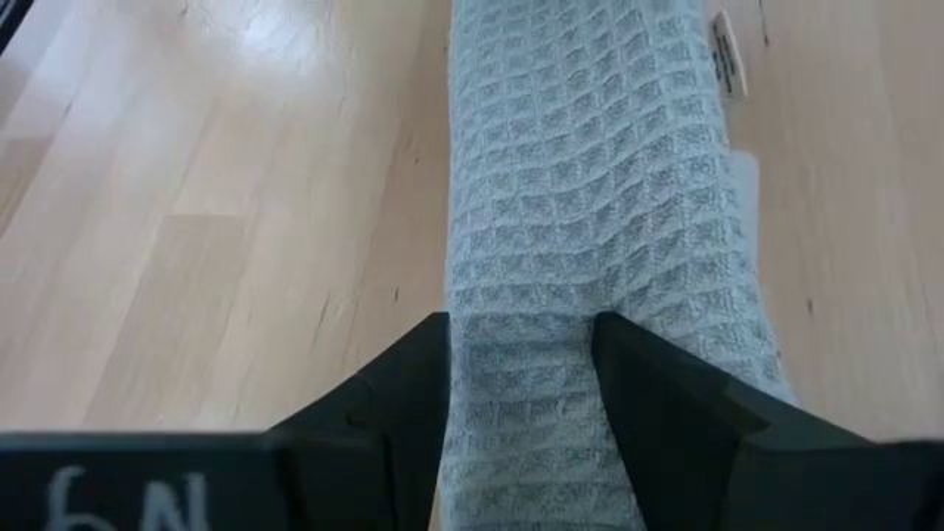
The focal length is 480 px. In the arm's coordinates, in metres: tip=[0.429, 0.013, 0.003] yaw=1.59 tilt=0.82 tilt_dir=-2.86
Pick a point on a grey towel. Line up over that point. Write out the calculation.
Grey towel: pixel (598, 227)
Where the gripper would land: (516, 348)
Error right in the image: about 0.020 m
Error up in the image: about 0.026 m
Image right, in the arm's axes = (cos(yaw), sin(yaw)) = (cos(1.59), sin(1.59)) = (-0.019, 1.000)
Image up, in the arm's axes = (-sin(yaw), cos(yaw)) = (-1.000, -0.019)
Move = error right * image right + error up * image up = 0.020 * (-0.019, 1.000) + 0.026 * (-1.000, -0.019) = (-0.026, 0.020) m
Target = tip + move = (0.429, 0.013) + (-0.026, 0.020) = (0.403, 0.033) m
Length of the move = sqrt((-0.026)^2 + 0.020^2) = 0.033 m
Lined up before the move (within 0.02 m)? 0.033 >= 0.02, so no
